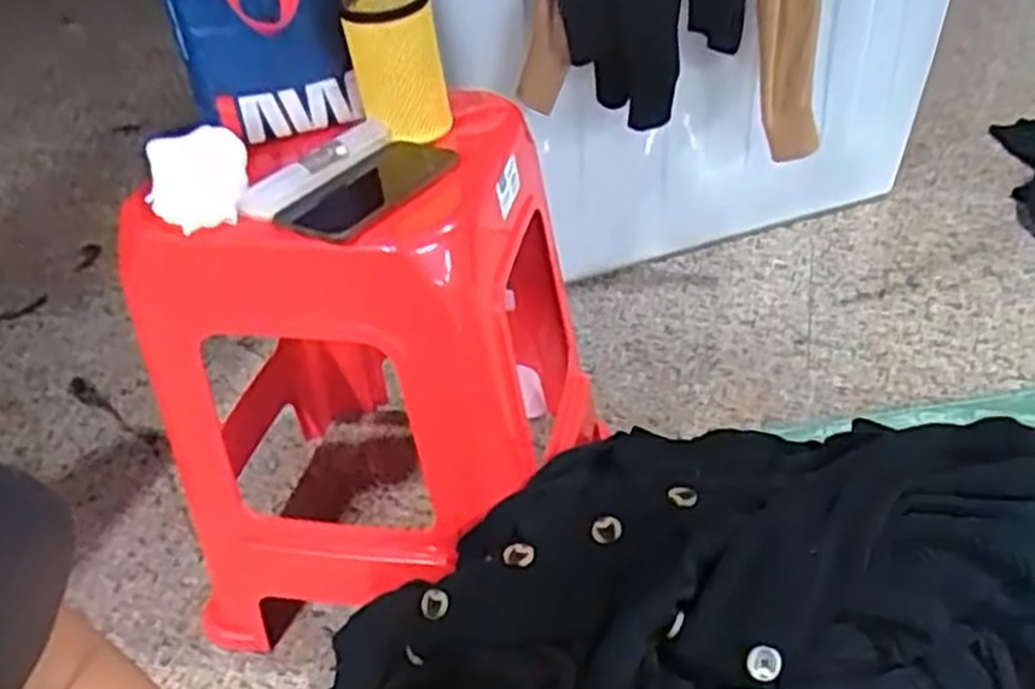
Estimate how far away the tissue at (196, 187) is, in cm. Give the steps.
Endpoints: (197, 127), (197, 231)
Actual size ≈ 8.5 cm
Apparent size = 231 - 127 = 104 px
Focal length ≈ 880 px
Distance = focal length * actual size / apparent size = 880 * 8.5 / 104 = 71.9 cm
